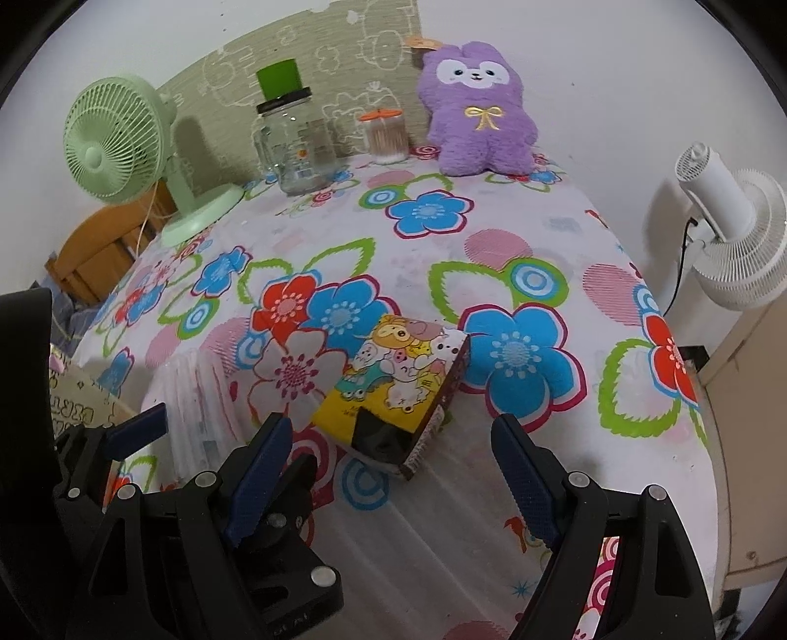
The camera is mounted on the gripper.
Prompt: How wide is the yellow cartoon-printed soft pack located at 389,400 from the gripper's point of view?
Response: My estimate is 0.053 m.

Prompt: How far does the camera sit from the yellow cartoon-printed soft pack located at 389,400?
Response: Roughly 0.130 m from the viewpoint.

